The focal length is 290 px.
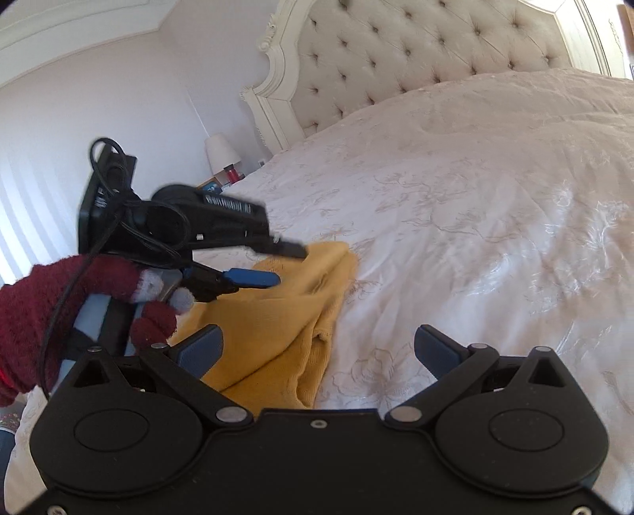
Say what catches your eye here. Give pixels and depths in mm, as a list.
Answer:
- wide bed (494, 189): 320 mm

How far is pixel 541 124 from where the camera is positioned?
1.273ft

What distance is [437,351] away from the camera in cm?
10.3

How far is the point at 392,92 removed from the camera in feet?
3.41

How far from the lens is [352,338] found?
229mm

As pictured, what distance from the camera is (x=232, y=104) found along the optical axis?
1.56 metres

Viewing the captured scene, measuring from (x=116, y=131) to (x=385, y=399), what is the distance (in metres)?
1.89

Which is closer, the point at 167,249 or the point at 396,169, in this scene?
the point at 167,249

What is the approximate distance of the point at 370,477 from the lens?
1.58 inches

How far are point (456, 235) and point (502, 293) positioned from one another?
0.347 feet

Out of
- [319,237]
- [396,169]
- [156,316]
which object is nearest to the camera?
[156,316]

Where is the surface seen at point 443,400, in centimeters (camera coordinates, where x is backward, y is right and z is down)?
(-6.1, 2.9, 3.3)

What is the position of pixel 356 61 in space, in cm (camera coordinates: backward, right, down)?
(-103.0, 14.2, -84.6)

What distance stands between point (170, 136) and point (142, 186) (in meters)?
0.39

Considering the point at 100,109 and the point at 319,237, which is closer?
the point at 319,237

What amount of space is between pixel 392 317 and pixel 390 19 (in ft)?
3.88

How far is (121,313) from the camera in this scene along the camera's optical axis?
138mm

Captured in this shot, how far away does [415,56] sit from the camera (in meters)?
0.89
